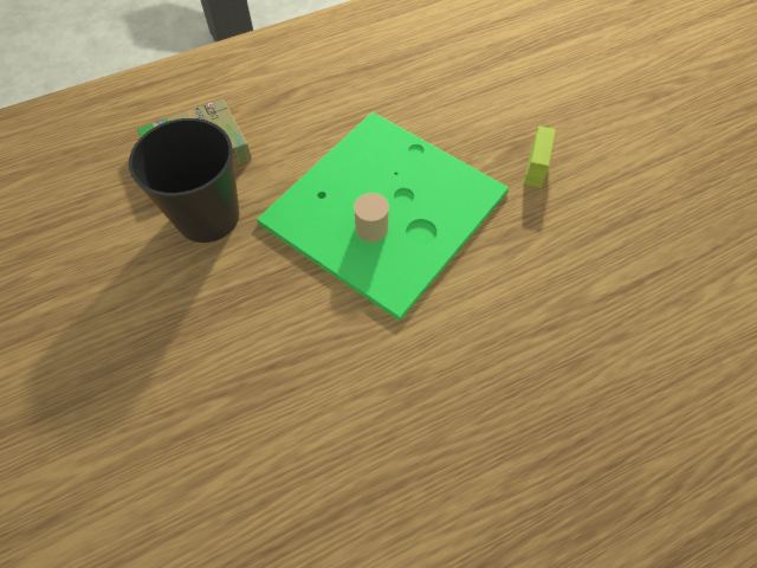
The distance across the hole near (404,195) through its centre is 2.1 cm.
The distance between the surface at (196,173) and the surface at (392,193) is 19.3 cm.
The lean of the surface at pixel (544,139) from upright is 90°.
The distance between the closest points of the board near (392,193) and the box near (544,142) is 2.0 cm.
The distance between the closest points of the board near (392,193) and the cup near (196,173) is 1.9 cm.
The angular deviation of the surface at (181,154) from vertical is 9°.
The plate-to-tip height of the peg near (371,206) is 3.4 cm.
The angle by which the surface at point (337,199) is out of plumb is 90°.
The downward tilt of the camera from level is 60°.
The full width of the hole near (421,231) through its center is 3.0 cm.
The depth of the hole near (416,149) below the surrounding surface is 0.3 cm.
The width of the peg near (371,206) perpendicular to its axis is 3.2 cm.
